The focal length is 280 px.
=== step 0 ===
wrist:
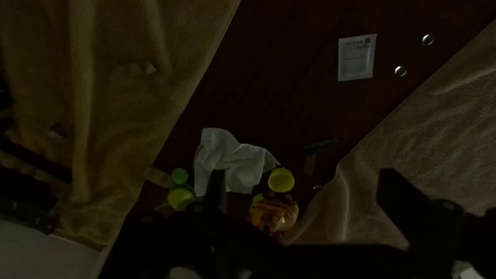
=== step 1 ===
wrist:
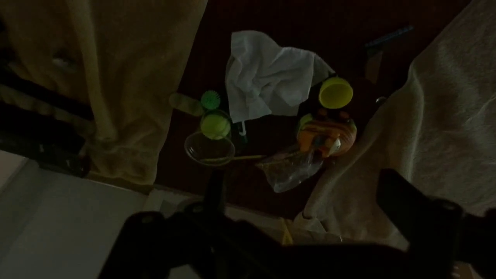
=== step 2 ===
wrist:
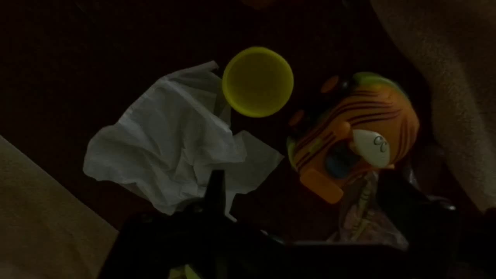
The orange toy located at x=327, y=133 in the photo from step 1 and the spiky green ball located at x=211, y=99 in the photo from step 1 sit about 24 cm from each other.
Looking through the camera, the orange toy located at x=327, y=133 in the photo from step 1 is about 56 cm away.
